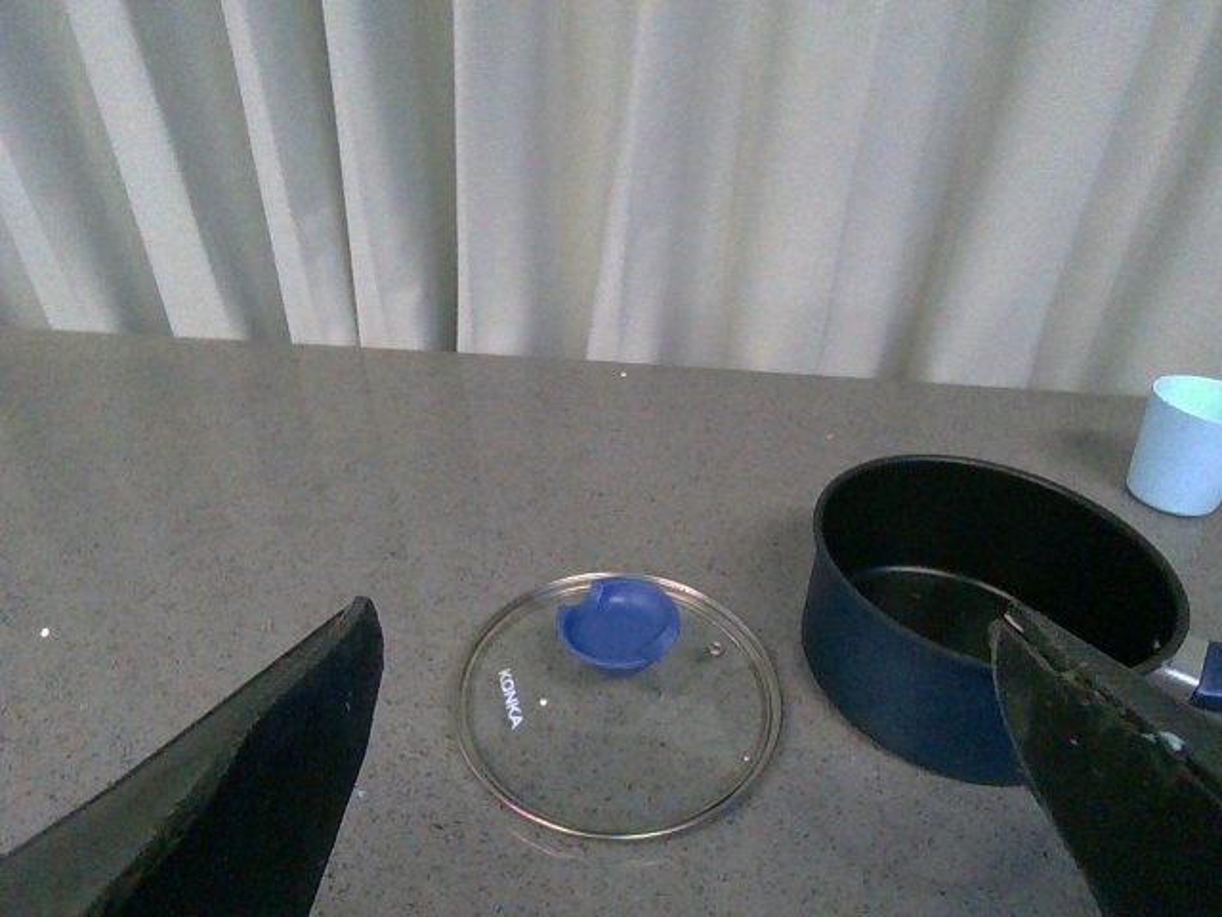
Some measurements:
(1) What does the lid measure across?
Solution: 0.165 metres.
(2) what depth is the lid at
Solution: 0.388 metres.
